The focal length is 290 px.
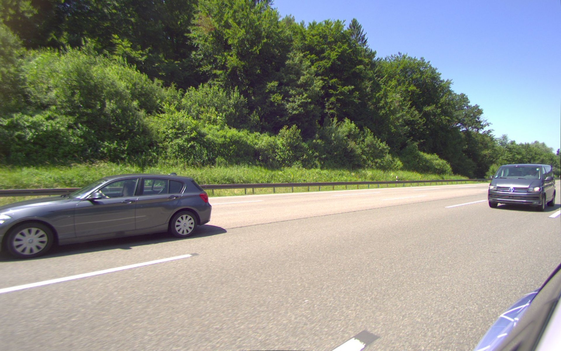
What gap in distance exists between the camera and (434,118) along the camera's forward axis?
2484 inches

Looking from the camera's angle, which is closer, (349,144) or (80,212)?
(80,212)

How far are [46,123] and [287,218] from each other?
17.7 meters

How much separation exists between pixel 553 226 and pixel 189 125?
23538mm

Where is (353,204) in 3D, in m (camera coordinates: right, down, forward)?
(3.66, 1.47, 13.91)

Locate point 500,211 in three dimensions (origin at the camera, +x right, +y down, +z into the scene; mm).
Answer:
(8894, 1487, 11529)

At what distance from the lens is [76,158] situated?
18.7 metres

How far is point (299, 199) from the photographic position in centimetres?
1603

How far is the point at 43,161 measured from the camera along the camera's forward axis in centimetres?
1783

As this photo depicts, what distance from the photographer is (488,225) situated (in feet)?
27.2

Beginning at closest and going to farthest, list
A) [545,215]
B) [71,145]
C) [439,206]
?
[545,215] < [439,206] < [71,145]

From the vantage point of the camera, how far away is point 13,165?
1686 cm

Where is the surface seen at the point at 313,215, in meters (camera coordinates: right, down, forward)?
(1.30, 1.45, 10.16)

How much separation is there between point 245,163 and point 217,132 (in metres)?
3.77

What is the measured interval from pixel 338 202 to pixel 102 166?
14.9 m

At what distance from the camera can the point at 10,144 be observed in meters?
16.9

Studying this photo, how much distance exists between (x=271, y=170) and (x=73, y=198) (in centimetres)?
2241

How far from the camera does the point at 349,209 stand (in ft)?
38.4

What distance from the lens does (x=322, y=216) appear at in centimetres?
985

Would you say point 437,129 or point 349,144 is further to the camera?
point 437,129

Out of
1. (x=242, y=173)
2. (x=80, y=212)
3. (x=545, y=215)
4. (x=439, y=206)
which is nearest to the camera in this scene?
(x=80, y=212)

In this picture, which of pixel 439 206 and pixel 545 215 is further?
pixel 439 206

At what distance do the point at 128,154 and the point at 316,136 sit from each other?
2065 cm
